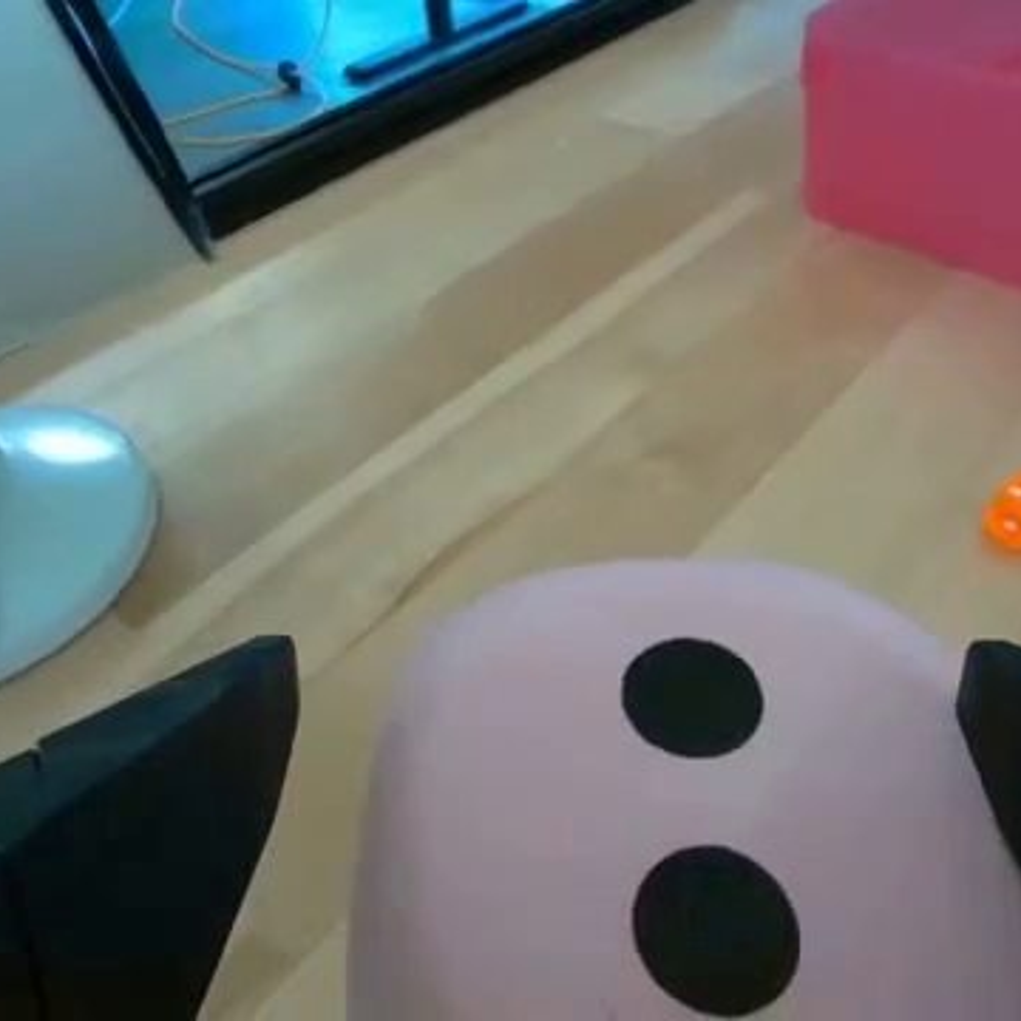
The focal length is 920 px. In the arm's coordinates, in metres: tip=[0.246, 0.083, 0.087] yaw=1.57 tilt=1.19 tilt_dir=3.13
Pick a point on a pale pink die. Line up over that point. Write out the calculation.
Pale pink die: at (713, 795)
Going straight down, the gripper lands at: (620, 680)
Gap right in the image ≈ 0.009 m
Gap up in the image ≈ -0.016 m
Image right, in the arm's axes = (cos(yaw), sin(yaw)) = (cos(1.57), sin(1.57)) = (0.001, 1.000)
Image up, in the arm's axes = (-sin(yaw), cos(yaw)) = (-1.000, 0.001)
Move = gap right × image right + gap up × image up = 0.009 × (0.001, 1.000) + (-0.016) × (-1.000, 0.001) = (0.016, 0.009) m
Target = tip + move = (0.246, 0.083) + (0.016, 0.009) = (0.262, 0.092) m
Length of the move = √(0.016² + 0.009²) = 0.018 m
Lined up before moving (within 0.02 m)? 0.018 < 0.02, so yes
